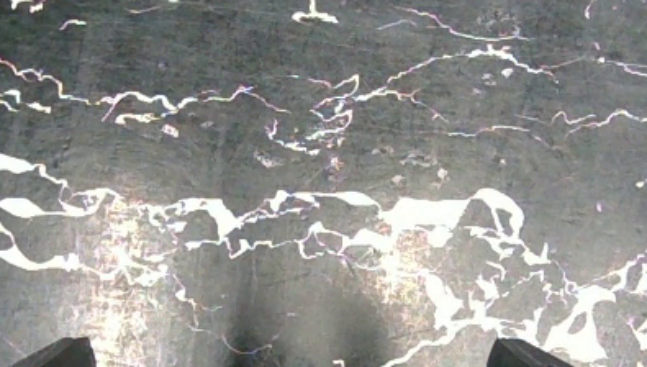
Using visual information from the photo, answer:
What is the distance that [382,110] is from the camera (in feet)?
0.87

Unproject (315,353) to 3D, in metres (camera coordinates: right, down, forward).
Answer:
(-0.003, 0.061, 0.250)

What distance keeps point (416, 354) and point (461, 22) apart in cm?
12.3

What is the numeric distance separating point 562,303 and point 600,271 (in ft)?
0.06

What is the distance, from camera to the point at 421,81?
26.6 centimetres

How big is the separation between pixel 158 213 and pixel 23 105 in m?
0.06

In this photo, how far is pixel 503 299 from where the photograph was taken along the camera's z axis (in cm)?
25.7

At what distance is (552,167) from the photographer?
0.867 ft

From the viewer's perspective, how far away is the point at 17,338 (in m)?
0.25

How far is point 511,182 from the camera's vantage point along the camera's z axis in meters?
0.26

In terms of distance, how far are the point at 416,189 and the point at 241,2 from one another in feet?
0.31

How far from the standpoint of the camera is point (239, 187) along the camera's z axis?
0.845 feet

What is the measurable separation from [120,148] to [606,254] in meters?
0.18

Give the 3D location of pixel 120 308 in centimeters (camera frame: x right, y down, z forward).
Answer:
(-7.3, 4.5, 24.9)

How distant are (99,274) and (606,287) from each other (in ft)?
0.60

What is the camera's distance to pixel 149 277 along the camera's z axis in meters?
0.25

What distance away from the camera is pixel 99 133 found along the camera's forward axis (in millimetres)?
258

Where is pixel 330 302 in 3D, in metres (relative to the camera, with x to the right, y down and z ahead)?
(0.002, 0.043, 0.253)
